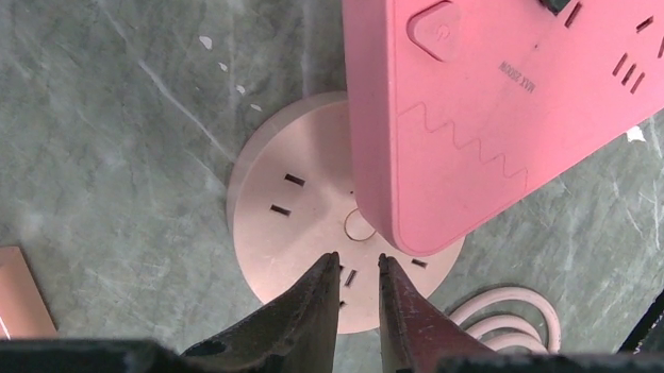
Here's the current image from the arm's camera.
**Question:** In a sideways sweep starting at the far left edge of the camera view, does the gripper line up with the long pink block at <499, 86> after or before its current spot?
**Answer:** after

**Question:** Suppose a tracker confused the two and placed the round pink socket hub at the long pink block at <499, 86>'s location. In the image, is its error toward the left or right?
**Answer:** right

